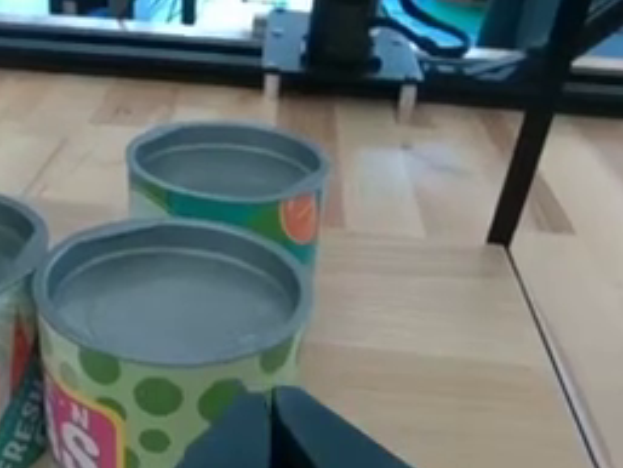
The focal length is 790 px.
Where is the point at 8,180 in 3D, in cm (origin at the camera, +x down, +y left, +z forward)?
(-3.2, 17.9, 44.6)

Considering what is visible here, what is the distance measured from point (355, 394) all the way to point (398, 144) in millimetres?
339

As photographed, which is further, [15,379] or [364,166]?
[364,166]

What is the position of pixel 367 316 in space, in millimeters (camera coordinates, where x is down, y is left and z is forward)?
(31, -19, 294)

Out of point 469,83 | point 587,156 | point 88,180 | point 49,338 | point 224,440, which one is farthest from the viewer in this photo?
point 469,83

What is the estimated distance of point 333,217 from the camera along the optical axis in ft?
1.50

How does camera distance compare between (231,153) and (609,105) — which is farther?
(609,105)

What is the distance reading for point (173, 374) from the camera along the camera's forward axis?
16.0 cm

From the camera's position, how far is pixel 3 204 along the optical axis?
0.21 m

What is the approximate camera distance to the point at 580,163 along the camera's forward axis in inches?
22.66

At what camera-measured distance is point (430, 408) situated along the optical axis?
253mm

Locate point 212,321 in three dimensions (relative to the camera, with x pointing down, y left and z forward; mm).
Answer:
(21, 25, 189)

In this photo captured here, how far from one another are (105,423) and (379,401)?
11.0 centimetres

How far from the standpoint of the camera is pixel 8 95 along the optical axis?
0.57m

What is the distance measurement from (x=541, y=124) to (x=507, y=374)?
0.365 feet

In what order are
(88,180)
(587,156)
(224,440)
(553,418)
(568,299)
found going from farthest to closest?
(587,156), (88,180), (568,299), (553,418), (224,440)

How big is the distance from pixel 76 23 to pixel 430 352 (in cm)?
55.3

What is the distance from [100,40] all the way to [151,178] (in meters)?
0.49

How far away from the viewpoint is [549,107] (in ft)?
1.08

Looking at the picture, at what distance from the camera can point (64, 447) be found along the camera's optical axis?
0.18 meters

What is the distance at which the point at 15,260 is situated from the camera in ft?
0.65

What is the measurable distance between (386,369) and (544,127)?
0.13 metres

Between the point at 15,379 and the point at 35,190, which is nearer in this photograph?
the point at 15,379
